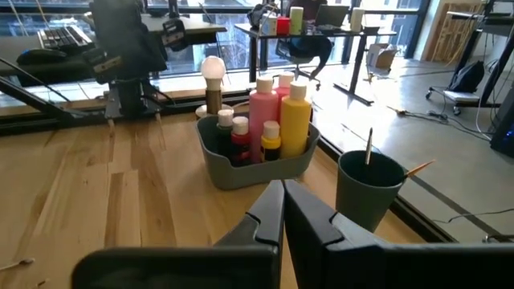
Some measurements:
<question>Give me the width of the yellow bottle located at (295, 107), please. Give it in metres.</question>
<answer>approximately 0.048m</answer>
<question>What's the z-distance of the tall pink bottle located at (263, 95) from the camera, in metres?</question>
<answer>approximately 0.435m</answer>
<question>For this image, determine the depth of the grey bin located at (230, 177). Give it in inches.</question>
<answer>approximately 16.4in</answer>
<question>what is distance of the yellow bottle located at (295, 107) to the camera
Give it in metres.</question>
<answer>approximately 0.413m</answer>
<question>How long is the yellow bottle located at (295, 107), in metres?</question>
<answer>approximately 0.128m</answer>
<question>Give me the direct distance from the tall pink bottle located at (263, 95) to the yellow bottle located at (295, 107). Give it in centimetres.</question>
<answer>approximately 6.0cm</answer>
